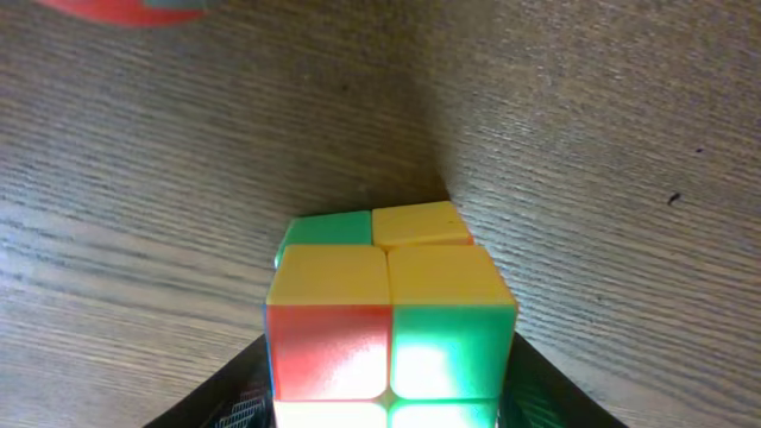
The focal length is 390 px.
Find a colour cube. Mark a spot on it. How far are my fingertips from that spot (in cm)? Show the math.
Where the fingertips would meet: pixel (376, 354), depth ≈ 9.5 cm
Colour cube: pixel (392, 307), depth ≈ 7.2 cm
Forward = object depth − fingertip depth = 7.2 − 9.5 = -2.3 cm
Right of the fingertips ≈ 0.3 cm
Down from the fingertips ≈ -1.7 cm
Straight-line distance = √(forward² + right² + down²) = √((-2.3)² + 0.3² + (-1.7)²) = 2.9 cm
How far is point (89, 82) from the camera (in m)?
0.106
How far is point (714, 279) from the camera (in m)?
0.137
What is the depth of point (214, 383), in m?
0.070
